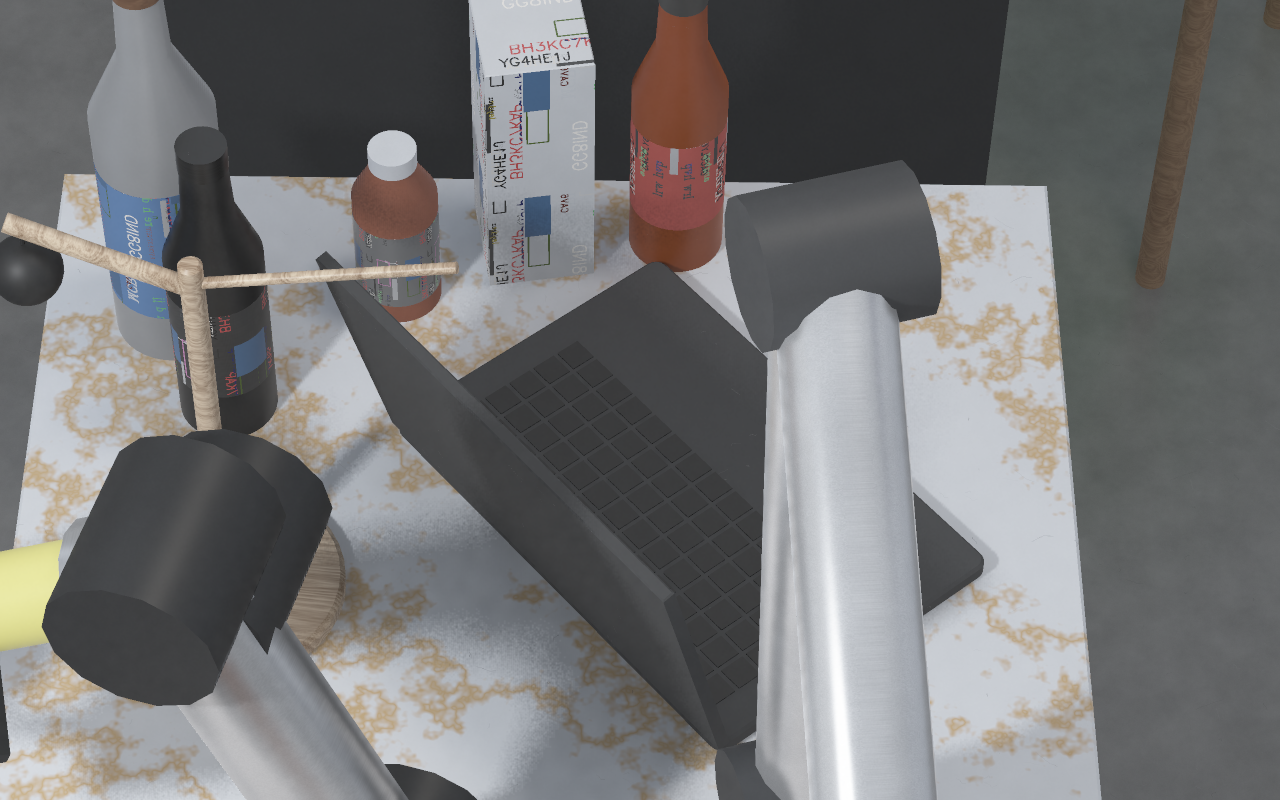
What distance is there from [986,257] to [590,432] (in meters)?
0.298

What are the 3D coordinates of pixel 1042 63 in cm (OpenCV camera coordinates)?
(39.9, -33.4, 368.0)

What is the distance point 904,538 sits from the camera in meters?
1.637

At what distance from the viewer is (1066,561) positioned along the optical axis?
7.308 feet

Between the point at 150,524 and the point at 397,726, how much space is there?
1.398ft

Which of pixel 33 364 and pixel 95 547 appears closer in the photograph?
pixel 95 547

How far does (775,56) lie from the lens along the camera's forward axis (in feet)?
9.196

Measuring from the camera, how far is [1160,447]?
3376 mm

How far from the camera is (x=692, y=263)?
93.10 inches

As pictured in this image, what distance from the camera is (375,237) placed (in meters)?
2.279

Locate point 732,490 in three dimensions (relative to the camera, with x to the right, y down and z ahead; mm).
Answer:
(56, 55, 2243)

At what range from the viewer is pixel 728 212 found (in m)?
1.688

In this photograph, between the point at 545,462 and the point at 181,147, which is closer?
the point at 181,147

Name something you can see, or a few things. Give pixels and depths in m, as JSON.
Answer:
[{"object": "box", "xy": [533, 137], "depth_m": 2.258}, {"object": "ball", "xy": [28, 272], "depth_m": 1.977}]

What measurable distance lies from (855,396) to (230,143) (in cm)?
132.0

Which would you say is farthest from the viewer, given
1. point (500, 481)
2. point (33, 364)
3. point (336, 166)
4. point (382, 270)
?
point (33, 364)

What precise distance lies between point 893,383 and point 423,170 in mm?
683

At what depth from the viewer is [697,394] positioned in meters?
2.289
